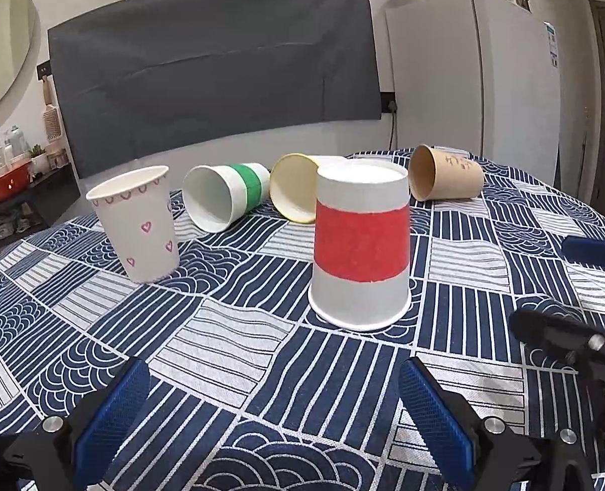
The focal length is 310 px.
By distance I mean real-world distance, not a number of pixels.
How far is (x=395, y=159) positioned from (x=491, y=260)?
1.082ft

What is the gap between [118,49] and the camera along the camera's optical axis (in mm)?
727

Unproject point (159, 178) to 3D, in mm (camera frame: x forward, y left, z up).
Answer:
(219, 110, 55)

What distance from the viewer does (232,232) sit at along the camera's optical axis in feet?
1.046

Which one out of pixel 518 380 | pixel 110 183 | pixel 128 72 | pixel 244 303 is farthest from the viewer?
pixel 128 72

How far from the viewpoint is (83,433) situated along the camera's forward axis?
0.174ft

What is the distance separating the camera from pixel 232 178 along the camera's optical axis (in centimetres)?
30.1

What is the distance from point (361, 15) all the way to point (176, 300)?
1.197 m

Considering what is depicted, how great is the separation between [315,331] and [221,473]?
0.102 metres

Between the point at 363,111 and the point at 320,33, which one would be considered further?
the point at 363,111

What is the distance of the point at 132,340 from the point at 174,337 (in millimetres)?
33

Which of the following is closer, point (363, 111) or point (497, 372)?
point (497, 372)

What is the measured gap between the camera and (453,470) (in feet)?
0.198

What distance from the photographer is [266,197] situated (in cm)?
36.5

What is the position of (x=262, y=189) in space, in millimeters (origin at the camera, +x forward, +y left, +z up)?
(348, 45, 65)

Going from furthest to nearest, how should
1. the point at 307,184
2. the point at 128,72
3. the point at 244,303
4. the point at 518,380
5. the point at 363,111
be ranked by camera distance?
the point at 363,111 → the point at 128,72 → the point at 307,184 → the point at 244,303 → the point at 518,380

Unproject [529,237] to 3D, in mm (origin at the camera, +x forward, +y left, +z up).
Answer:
(275, -252, 16)

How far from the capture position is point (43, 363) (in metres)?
0.156

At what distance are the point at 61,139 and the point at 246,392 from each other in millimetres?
1103

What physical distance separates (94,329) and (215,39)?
0.981m

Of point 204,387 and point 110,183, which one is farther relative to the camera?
point 110,183

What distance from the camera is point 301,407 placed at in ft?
0.452

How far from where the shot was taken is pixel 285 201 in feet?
1.107
